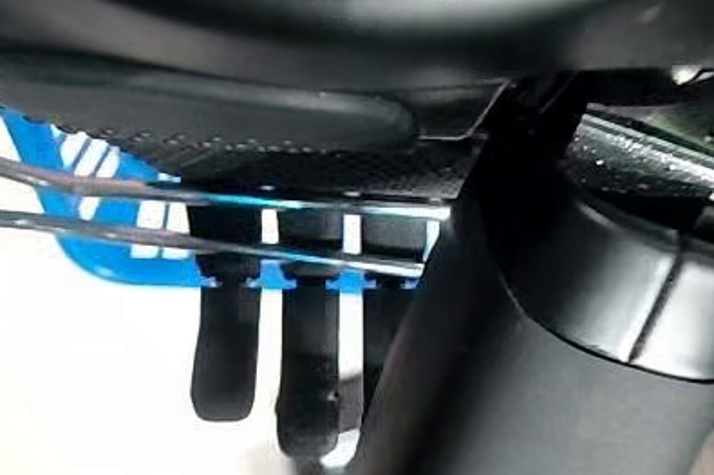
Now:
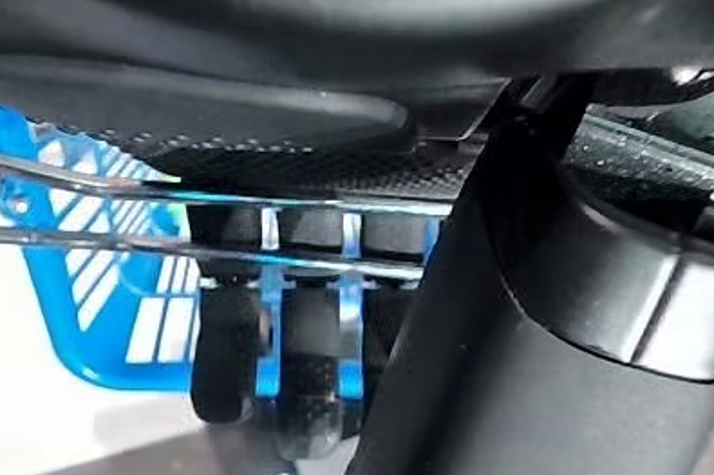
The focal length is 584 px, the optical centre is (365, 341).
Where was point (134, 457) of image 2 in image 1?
out of view
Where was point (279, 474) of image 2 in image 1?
out of view
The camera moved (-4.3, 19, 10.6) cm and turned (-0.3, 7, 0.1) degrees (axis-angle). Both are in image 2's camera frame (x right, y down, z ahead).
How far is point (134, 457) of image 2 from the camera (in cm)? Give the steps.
Same point in image 1: out of view, so can't triangulate
Depth ≈ 107.9 cm
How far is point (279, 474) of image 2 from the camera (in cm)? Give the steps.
Same point in image 1: out of view, so can't triangulate
Depth ≈ 107.2 cm
